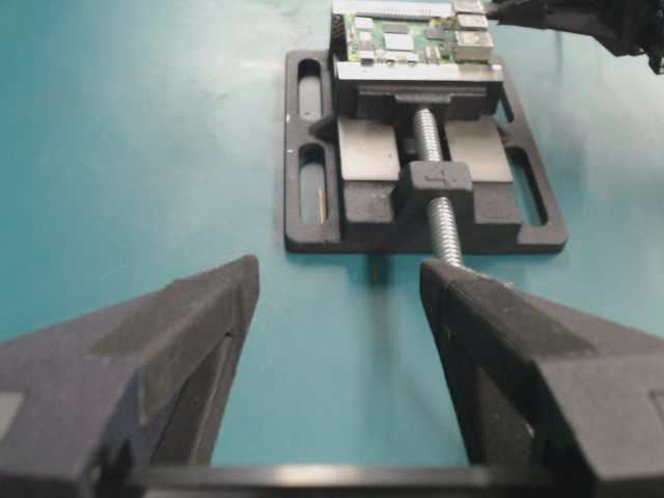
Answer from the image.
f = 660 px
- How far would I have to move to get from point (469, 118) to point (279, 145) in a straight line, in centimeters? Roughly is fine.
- about 12 centimeters
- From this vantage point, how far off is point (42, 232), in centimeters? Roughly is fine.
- about 38 centimeters
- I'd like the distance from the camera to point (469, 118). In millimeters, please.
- about 418 millimeters
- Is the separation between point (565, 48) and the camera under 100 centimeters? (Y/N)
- Y
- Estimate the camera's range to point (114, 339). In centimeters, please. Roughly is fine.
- about 9 centimeters
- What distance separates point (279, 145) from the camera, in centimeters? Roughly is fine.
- about 44 centimeters
